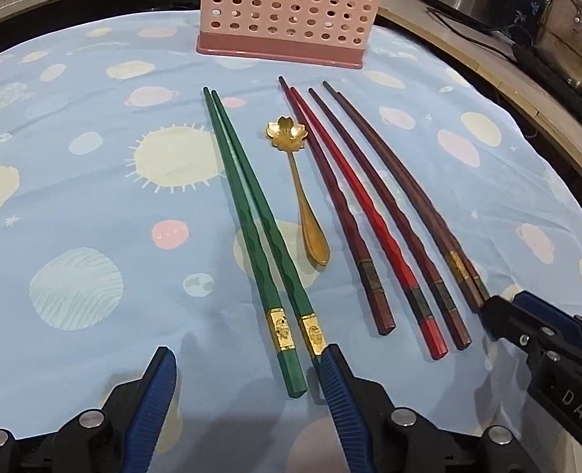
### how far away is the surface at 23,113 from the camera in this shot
I'd say 21.2 cm.

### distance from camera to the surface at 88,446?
Roughly 5.5 cm from the viewpoint.

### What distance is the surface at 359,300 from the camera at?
I'd say 16.7 cm.

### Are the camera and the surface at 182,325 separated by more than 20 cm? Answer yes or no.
no

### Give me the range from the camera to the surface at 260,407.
It's about 12.6 cm away.

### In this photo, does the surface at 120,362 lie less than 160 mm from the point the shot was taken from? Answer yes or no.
yes

